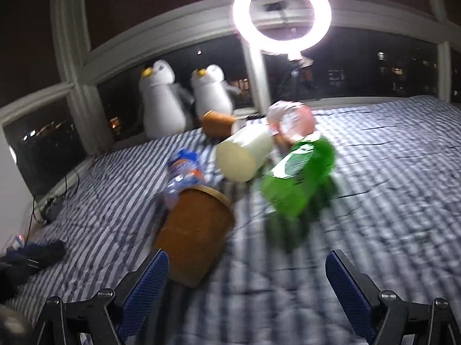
Is the white cup at (240, 155) too wide to fit between gripper fingers that open to 1.8 inches?
(1) Yes
(2) No

1

Up or down in the image: which way must the brown paper cup at (194, 232) move to reach the white cup at (240, 155)?
(1) down
(2) up

2

depth check: moving the brown paper cup at (194, 232) to the white cup at (240, 155), does it go closer to the camera or farther from it?
(1) closer
(2) farther

2

